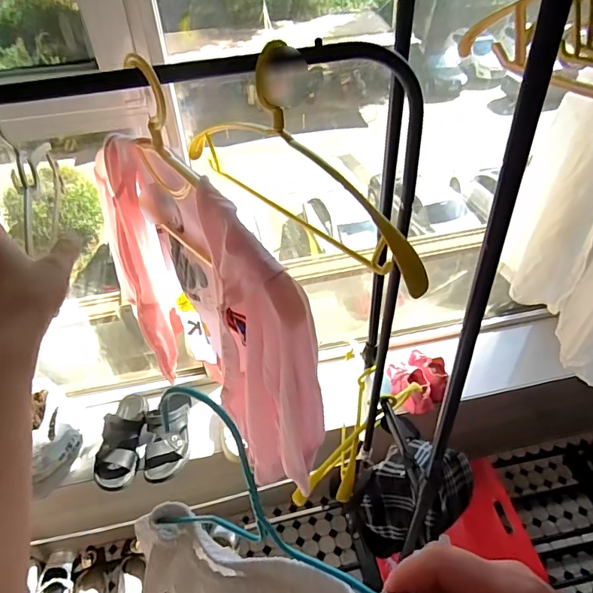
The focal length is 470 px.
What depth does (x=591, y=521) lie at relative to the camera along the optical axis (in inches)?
56.00

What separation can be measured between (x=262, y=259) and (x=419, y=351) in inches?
43.16

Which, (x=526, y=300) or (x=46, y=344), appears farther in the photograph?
(x=46, y=344)

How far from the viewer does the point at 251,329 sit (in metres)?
0.437

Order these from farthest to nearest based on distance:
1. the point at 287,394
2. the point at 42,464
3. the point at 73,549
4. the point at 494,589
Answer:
the point at 73,549, the point at 42,464, the point at 287,394, the point at 494,589

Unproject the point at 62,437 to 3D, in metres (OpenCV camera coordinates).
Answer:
(-0.557, 0.336, 1.110)

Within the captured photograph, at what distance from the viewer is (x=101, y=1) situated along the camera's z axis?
2.396ft

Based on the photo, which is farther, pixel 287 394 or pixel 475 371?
pixel 475 371

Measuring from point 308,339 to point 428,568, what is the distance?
239 mm

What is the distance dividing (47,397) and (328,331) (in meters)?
0.932

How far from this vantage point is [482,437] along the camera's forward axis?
1896 mm

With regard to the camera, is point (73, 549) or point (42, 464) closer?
point (42, 464)

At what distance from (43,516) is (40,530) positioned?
0.035m

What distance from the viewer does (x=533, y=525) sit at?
1.405 m

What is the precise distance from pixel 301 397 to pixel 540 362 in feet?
4.381

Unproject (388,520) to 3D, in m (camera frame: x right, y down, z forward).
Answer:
(0.178, 0.433, 0.900)

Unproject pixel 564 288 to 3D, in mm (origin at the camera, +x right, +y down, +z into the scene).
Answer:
(583, -17, 1030)

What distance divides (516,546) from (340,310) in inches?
34.09

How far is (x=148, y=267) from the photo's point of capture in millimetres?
649

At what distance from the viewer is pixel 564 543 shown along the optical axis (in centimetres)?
138.2

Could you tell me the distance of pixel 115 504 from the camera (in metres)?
1.403

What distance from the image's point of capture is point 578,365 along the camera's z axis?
3.267ft

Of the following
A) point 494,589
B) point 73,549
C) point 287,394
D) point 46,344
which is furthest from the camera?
point 46,344
